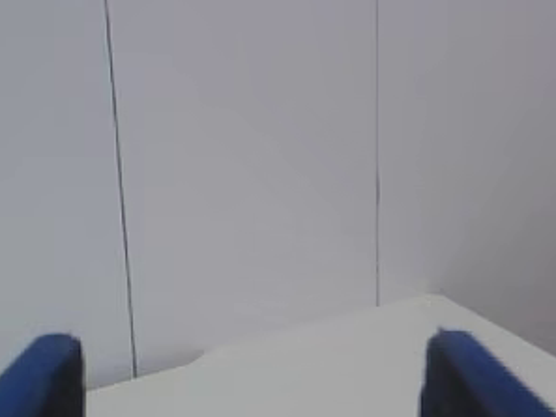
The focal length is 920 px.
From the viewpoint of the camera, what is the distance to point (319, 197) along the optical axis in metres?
1.345

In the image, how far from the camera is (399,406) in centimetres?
117.4

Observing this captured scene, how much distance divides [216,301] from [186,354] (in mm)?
86

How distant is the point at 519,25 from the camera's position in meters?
1.423

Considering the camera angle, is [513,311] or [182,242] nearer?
[182,242]

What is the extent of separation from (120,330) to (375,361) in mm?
351

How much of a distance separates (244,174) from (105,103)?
0.228 m

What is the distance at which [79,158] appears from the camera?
3.811 ft

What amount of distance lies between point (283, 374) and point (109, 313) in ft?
0.818

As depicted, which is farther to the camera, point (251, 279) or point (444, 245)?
point (444, 245)

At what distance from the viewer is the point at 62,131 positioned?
1.141 m

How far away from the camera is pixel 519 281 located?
1572 mm

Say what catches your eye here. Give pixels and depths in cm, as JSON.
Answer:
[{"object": "panelled wall", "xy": [236, 19], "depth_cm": 120.8}]

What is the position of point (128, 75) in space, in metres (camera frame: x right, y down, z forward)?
(-0.191, -0.170, 1.160)

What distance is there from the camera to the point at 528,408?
0.099 metres

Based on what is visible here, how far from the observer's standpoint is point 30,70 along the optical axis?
110.1cm

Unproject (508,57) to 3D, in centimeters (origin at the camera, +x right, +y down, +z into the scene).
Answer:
(35.5, -23.5, 143.0)

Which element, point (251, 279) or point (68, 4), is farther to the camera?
point (251, 279)
